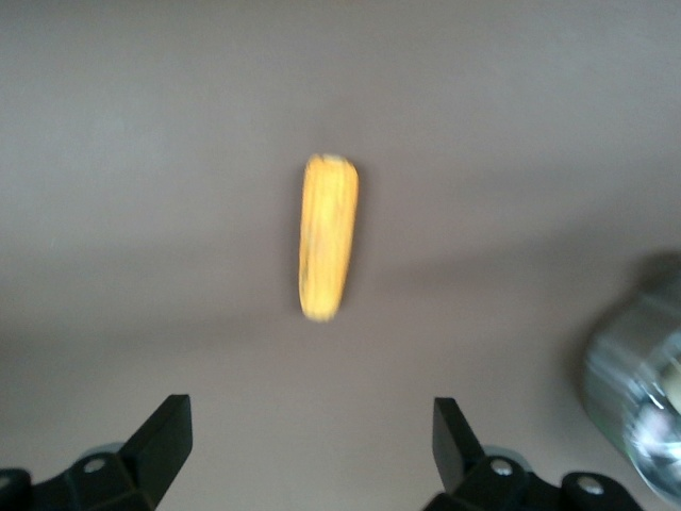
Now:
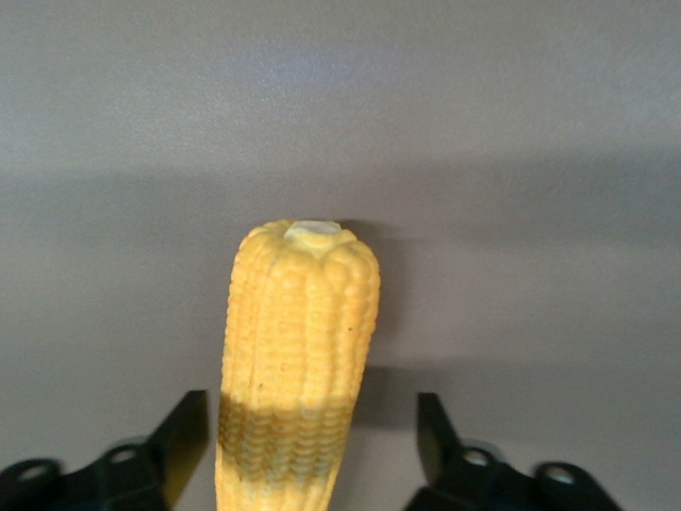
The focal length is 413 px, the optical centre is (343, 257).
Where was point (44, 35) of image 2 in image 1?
[164, 101]
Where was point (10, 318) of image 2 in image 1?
[151, 228]
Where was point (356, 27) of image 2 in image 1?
[287, 84]
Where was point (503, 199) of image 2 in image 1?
[350, 138]
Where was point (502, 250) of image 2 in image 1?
[354, 157]
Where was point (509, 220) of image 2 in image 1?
[354, 145]
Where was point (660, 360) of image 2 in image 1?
[419, 189]
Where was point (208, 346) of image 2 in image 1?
[246, 221]
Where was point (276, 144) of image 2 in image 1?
[264, 130]
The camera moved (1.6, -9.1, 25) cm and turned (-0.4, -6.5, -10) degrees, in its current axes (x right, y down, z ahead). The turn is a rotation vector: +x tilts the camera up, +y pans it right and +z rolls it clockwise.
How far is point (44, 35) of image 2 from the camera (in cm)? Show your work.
Match in image 1: (164, 101)
Lens distortion: small
With the camera's turn undone = (164, 101) rotated by (0.4, 6.5, 10) degrees = (245, 80)
Parallax in x = 245 - 44 = 201 px
Pixels from centre = 245 - 343 = -98 px
Depth = (focal length * move right - pixels from centre * move ahead) / parallax = (413 * 1.6 - (-98) * 25) / 201 = (660.8 - (-2450)) / 201 = 3110.8 / 201 = 15.5 cm
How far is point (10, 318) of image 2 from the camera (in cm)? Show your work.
Match in image 1: (151, 228)
Lens distortion: small
With the camera's turn undone = (151, 228) rotated by (0.4, 6.5, 10) degrees = (213, 199)
Parallax in x = 213 - 10 = 203 px
Pixels from centre = 213 - 343 = -130 px
Depth = (focal length * move right - pixels from centre * move ahead) / parallax = (413 * 1.6 - (-130) * 25) / 203 = (660.8 - (-3250)) / 203 = 3910.8 / 203 = 19.3 cm
